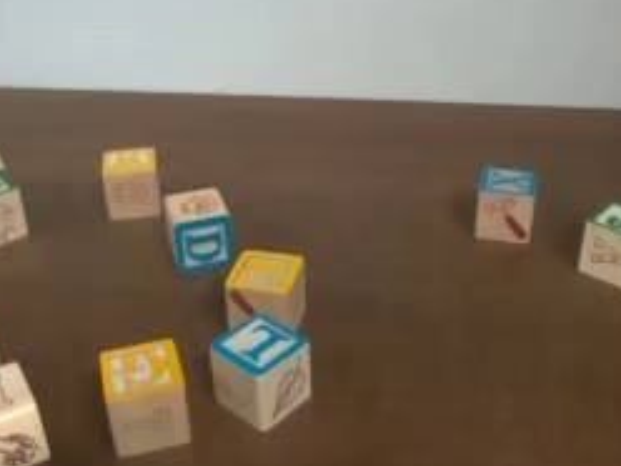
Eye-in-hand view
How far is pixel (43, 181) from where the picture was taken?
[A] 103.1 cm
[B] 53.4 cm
B
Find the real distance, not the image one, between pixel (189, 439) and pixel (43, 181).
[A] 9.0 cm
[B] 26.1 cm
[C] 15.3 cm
B
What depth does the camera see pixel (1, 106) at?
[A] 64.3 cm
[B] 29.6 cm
A
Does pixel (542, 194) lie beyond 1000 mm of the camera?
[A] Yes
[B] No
B
